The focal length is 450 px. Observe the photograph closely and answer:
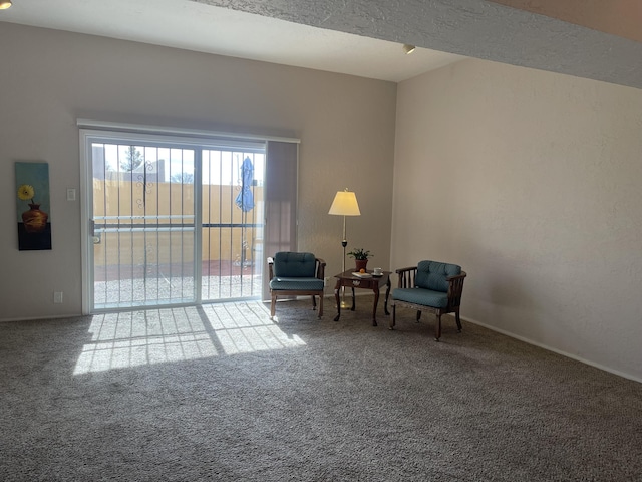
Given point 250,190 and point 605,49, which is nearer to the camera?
point 605,49

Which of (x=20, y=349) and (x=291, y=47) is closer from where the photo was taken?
(x=20, y=349)

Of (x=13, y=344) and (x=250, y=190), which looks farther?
(x=250, y=190)

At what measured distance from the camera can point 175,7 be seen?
399 cm

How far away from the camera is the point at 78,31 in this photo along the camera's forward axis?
4.68 meters

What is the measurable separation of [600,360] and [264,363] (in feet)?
9.59

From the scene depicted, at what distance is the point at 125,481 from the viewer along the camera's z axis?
2172 mm

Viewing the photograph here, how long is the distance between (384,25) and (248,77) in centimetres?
380

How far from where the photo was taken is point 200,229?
549cm

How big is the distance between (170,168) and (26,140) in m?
1.43

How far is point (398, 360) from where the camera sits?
3896 millimetres

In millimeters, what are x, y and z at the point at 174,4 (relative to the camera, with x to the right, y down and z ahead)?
(-1288, -2071, 3924)

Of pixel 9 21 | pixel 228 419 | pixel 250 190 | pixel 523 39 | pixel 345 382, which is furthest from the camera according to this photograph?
pixel 250 190

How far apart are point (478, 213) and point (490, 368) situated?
194 centimetres

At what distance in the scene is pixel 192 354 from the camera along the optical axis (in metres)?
3.91

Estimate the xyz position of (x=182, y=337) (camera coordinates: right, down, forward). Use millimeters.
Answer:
(-1349, 940, 4348)

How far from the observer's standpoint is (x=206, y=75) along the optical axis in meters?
5.29

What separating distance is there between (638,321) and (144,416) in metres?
3.80

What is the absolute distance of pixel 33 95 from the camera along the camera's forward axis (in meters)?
4.59

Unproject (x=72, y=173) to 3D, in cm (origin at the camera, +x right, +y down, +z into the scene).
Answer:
(-267, -73, 482)

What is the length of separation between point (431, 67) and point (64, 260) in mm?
4886

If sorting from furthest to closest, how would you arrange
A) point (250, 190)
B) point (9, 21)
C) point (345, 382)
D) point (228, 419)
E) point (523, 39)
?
1. point (250, 190)
2. point (9, 21)
3. point (345, 382)
4. point (228, 419)
5. point (523, 39)

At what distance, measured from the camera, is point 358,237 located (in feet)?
21.1
